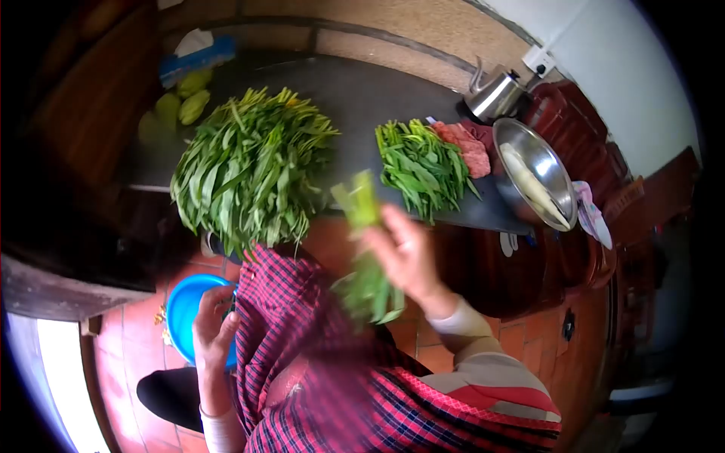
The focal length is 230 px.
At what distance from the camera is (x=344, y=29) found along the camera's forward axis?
47.4 centimetres

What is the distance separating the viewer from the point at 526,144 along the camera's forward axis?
0.50m

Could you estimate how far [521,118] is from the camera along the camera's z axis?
56.8 cm

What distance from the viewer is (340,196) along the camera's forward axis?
0.25 meters

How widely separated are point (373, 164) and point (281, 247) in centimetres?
26.3

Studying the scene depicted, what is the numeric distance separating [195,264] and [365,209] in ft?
2.73

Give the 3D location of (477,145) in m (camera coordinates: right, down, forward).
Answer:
(0.327, -0.213, 0.524)

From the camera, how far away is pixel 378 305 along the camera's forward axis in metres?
0.29

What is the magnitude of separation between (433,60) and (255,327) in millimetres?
896

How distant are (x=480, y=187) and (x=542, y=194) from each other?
0.575 feet

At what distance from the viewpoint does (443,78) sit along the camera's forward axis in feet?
2.03

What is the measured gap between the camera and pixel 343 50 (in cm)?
54.1

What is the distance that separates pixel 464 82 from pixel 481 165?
346 mm

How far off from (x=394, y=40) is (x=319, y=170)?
476 mm

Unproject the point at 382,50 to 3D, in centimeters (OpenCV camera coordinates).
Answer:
(8.7, -52.3, 54.3)

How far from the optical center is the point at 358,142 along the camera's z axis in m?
0.46

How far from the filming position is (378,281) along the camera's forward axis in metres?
0.28

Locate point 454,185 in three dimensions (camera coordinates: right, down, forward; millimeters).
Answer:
(221, -90, 473)
